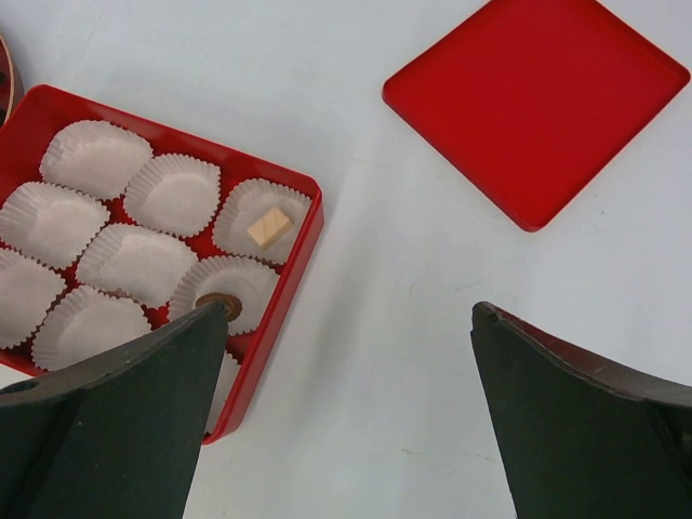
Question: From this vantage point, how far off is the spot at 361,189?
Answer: About 38.1 centimetres.

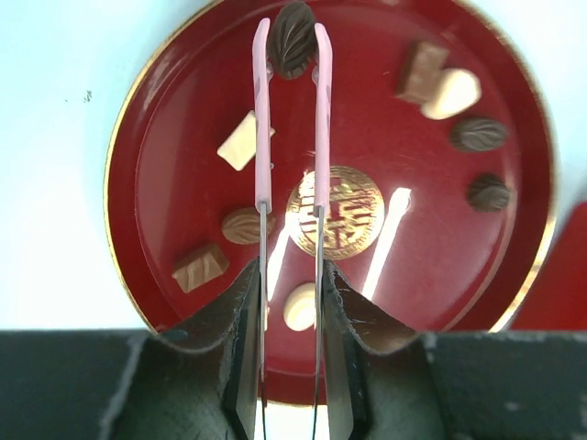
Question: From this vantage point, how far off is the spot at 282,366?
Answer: About 29.4 centimetres.

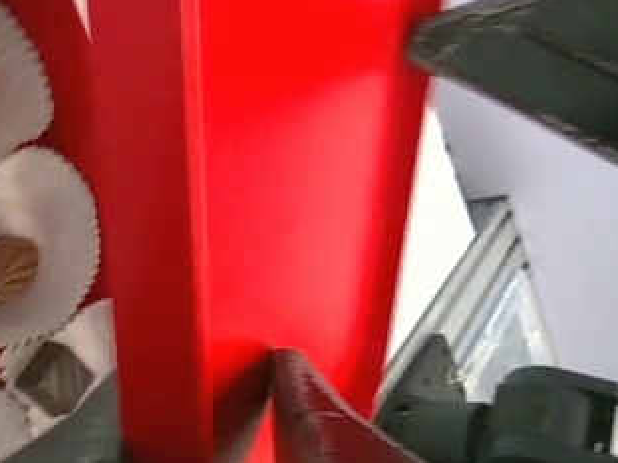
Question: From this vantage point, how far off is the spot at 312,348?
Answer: About 19.3 centimetres.

